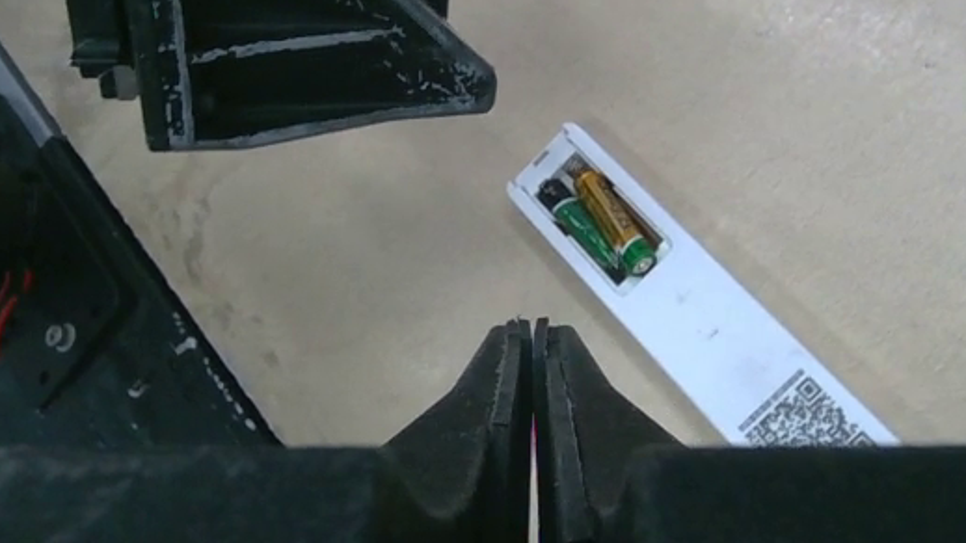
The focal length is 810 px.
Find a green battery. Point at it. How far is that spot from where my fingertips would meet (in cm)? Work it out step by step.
Where the fingertips would meet: at (535, 329), depth ≈ 14.8 cm
Green battery: at (555, 194), depth ≈ 27.9 cm
Forward = object depth - fingertip depth = 27.9 - 14.8 = 13.1 cm
Right of the fingertips ≈ 0.5 cm
Down from the fingertips ≈ -2.3 cm
Straight-line distance = √(forward² + right² + down²) = √(13.1² + 0.5² + (-2.3)²) = 13.3 cm
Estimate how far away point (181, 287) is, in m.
0.368
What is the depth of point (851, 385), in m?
0.242
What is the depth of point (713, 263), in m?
0.248
